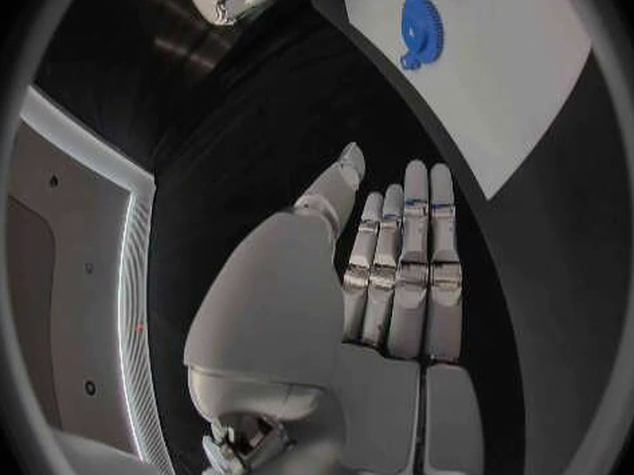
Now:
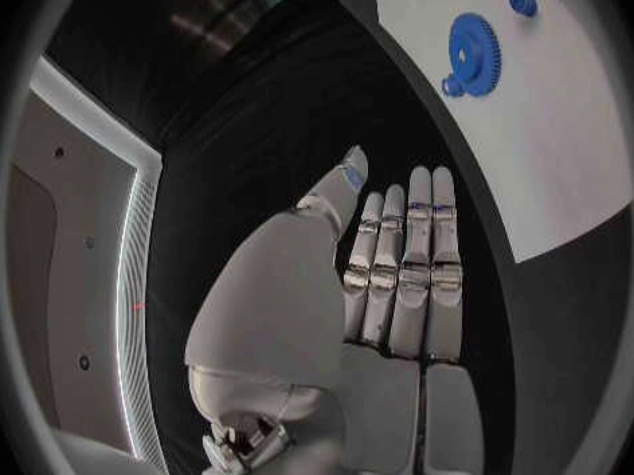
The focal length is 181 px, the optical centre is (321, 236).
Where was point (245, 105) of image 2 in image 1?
[233, 118]
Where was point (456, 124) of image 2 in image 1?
[419, 94]
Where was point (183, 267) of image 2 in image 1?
[182, 282]
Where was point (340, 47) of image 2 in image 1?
[320, 52]
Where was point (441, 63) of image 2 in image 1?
[398, 44]
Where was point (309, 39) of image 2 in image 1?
[290, 48]
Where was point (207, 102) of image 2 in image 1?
[196, 120]
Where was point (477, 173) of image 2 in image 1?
[442, 132]
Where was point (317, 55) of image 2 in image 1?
[299, 63]
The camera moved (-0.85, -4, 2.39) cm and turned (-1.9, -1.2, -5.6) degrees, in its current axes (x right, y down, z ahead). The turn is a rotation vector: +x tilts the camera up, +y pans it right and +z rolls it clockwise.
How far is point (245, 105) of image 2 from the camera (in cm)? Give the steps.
Match in image 1: (233, 118)
Lens distortion: too large to triangulate
Depth by eye ~ 100.2 cm
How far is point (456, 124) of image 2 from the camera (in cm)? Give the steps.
Match in image 1: (419, 94)
Lens distortion: too large to triangulate
Depth by eye ~ 16.8 cm
